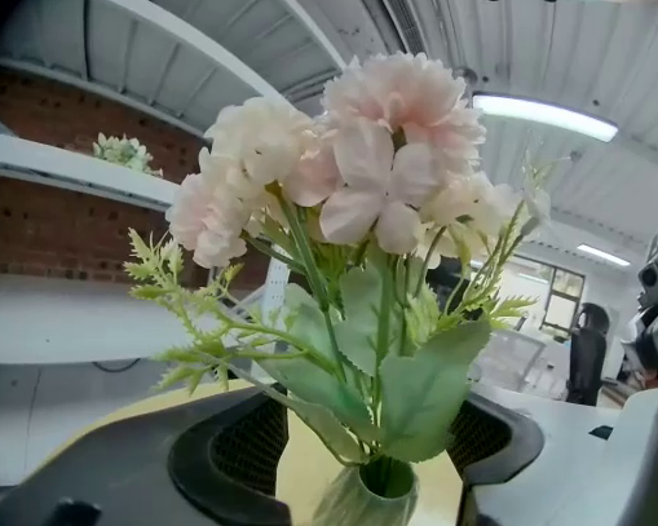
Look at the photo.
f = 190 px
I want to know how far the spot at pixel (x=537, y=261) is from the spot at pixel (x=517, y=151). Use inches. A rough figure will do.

Approximately 138 inches

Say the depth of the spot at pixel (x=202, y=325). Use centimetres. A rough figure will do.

Approximately 64 centimetres

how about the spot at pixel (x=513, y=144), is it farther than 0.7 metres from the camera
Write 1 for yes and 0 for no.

1

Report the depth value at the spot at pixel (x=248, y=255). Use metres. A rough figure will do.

Approximately 1.34 metres

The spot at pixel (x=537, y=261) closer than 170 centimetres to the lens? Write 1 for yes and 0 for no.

0

